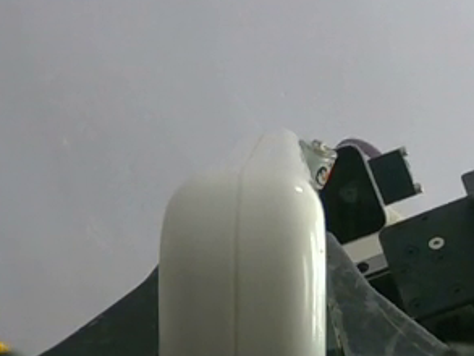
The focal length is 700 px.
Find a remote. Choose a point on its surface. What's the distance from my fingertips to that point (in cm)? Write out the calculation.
Where the fingertips would meet: pixel (251, 245), depth ≈ 14.9 cm
Remote: pixel (241, 303), depth ≈ 6.7 cm
Forward = object depth − fingertip depth = 6.7 − 14.9 = -8.2 cm
Right of the fingertips ≈ 0.1 cm
Down from the fingertips ≈ -0.4 cm
Total distance = √(forward² + right² + down²) = √((-8.2)² + 0.1² + (-0.4)²) = 8.2 cm
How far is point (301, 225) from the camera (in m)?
0.07
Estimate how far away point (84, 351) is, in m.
0.08
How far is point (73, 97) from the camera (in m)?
0.77
